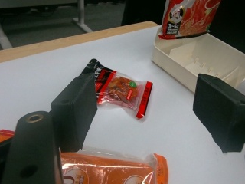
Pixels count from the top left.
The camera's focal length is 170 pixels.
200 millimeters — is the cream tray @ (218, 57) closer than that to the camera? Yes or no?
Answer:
no
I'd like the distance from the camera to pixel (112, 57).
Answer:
~451 millimeters
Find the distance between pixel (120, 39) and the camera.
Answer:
~525 millimeters
